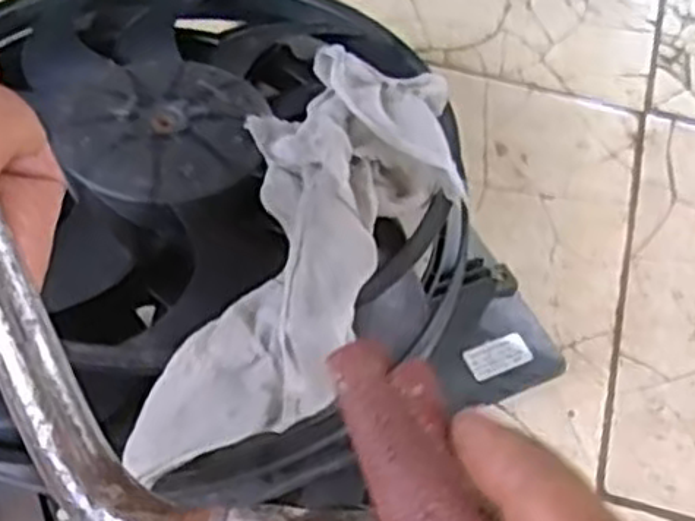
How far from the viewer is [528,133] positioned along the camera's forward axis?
887mm

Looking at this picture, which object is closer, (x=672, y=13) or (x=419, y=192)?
(x=419, y=192)

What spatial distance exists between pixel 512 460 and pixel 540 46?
0.804 metres

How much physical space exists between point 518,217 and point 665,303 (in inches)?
5.64

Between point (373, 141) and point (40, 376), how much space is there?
384 millimetres

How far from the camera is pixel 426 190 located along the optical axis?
0.588m

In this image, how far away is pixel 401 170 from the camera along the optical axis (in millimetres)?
586

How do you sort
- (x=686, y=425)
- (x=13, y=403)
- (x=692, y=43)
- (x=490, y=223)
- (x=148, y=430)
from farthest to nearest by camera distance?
(x=692, y=43) > (x=490, y=223) > (x=686, y=425) > (x=148, y=430) > (x=13, y=403)

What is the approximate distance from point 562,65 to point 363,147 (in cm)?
41.2

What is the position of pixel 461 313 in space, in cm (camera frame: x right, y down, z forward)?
(8.8, 4.1, 72.5)

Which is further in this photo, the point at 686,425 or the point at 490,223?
the point at 490,223

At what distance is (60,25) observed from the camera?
0.702 meters

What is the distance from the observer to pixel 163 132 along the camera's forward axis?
0.607m

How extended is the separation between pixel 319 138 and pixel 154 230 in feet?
0.424

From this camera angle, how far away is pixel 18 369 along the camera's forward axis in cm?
22.4

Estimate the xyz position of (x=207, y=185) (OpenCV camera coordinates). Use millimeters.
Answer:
(-88, -47, 584)

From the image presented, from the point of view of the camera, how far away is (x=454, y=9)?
3.110ft

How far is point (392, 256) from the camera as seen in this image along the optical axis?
22.25 inches

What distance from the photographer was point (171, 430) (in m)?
0.509

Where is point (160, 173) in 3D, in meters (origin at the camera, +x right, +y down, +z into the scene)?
(-0.118, -0.055, 0.584)

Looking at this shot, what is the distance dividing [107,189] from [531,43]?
0.512 m

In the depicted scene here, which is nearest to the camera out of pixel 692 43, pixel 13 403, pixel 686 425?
pixel 13 403

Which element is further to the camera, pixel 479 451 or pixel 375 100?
pixel 375 100
